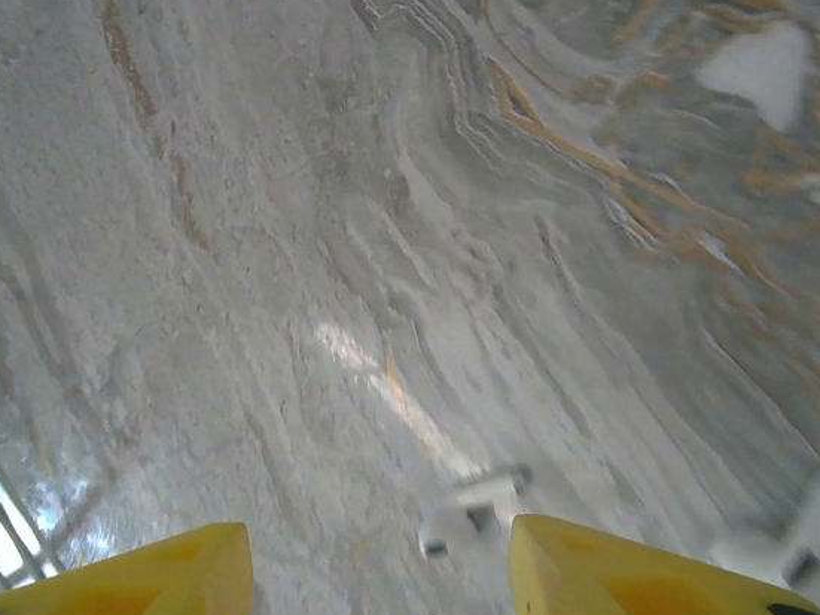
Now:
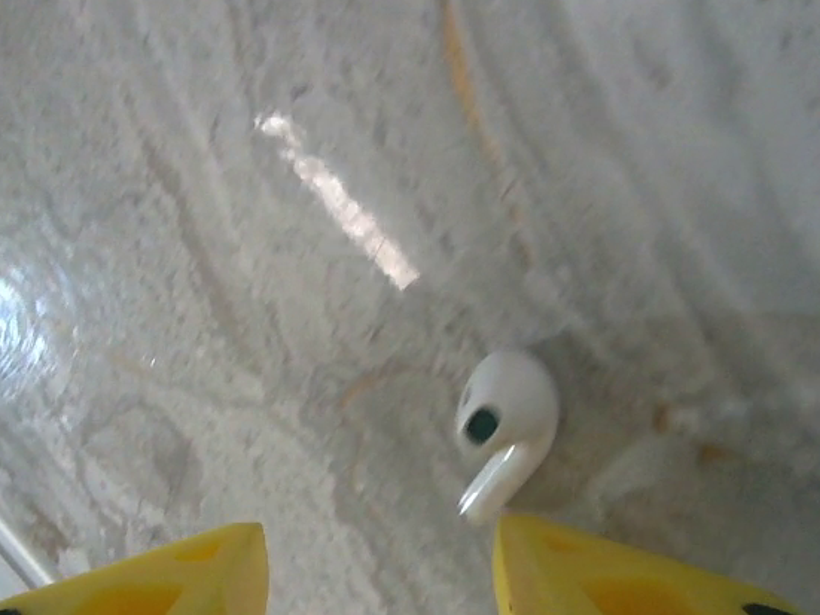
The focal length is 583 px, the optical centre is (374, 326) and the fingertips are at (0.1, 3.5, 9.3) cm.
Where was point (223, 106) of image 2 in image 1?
[287, 394]
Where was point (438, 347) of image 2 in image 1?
[400, 519]
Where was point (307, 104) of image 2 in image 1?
[328, 395]
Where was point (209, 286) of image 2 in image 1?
[277, 489]
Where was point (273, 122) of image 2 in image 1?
[311, 403]
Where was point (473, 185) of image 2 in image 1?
[407, 433]
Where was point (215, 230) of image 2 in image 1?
[281, 457]
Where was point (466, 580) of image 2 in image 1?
out of view
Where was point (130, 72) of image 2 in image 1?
[240, 377]
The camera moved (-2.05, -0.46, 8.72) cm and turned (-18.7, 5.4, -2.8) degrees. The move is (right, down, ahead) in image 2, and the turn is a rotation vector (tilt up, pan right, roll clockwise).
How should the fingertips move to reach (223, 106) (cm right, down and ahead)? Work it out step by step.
In image 1: (287, 394)
Lens distortion: small
With the camera's turn undone = (287, 394) rotated by (18.7, -5.4, 2.8) degrees = (229, 195)
Parallax in y = 195 − 106 = 89 px
Pixels from centre = 195 − 326 = -131 px
Depth = (focal length × move down − pixels from centre × move ahead) / parallax = (583 × (-0.46) − (-131) × 8.72) / 89 = (-268.18 − (-1142.32)) / 89 = 874.14 / 89 = 9.8 cm
Right of the camera = (x − centre x) × depth / focal length = (223 − 374) × 9.8 / 583 = -2.5 cm
Down from the camera = (y − centre y) × depth / focal length = (106 − 326) × 9.8 / 583 = -3.7 cm
From the fingertips = (right, down, depth) − fingertips = (-2.5, -3.7, 9.8) − (0.1, 3.5, 9.3) = (-2.6, -7.2, 0.5) cm
Would closing now pinch that exact spot? no
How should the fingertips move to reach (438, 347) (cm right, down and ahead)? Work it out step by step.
In image 1: (400, 519)
Lens distortion: small
With the camera's turn undone = (400, 519) rotated by (18.7, -5.4, 2.8) degrees = (340, 322)
Parallax in x = 340 − 438 = -98 px
Pixels from centre = 340 − 374 = -34 px
Depth = (focal length × move right − pixels from centre × move ahead) / parallax = (583 × (-2.05) − (-34) × 8.72) / (-98) = (-1195.15 − (-296.48)) / (-98) = -898.67 / (-98) = 9.2 cm
Right of the camera = (x − centre x) × depth / focal length = (438 − 374) × 9.2 / 583 = 1.0 cm
Down from the camera = (y − centre y) × depth / focal length = (347 − 326) × 9.2 / 583 = 0.3 cm
From the fingertips = (right, down, depth) − fingertips = (1.0, 0.3, 9.2) − (0.1, 3.5, 9.3) = (0.9, -3.2, -0.1) cm
Would closing now pinch that exact spot? no
